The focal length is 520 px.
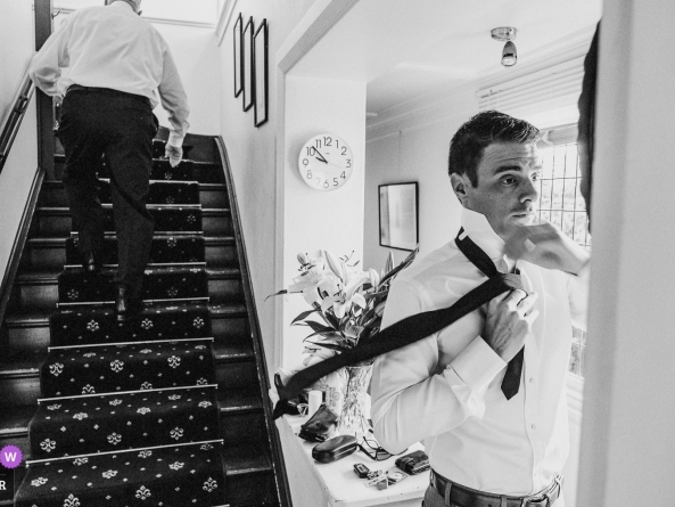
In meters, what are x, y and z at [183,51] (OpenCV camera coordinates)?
(-1.64, -2.15, 5.50)

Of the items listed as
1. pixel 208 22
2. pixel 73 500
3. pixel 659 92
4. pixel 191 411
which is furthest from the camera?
pixel 208 22

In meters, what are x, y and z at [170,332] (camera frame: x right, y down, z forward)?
(-1.01, 0.47, 3.11)

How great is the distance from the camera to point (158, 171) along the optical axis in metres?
4.14

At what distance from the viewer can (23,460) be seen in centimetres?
247

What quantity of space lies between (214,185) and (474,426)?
3.54 m

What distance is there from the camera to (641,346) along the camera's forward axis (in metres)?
0.43

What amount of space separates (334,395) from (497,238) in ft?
4.34

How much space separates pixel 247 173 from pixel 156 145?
3.96 feet

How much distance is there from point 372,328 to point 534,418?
81 centimetres

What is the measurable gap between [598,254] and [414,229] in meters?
4.76

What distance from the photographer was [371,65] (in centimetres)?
236

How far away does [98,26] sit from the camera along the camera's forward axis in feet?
8.92

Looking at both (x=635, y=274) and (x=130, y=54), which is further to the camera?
(x=130, y=54)

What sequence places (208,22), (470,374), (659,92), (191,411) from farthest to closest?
1. (208,22)
2. (191,411)
3. (470,374)
4. (659,92)

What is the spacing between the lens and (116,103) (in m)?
2.71

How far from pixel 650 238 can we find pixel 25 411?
2.99 m

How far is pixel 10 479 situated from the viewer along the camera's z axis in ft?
7.90

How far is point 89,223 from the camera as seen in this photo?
9.96 ft

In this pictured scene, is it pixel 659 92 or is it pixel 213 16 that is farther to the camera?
pixel 213 16

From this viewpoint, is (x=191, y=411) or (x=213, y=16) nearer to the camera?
(x=191, y=411)

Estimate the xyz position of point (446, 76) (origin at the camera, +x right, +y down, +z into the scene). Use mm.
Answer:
(849, -1370, 4002)

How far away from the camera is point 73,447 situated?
2.54 metres
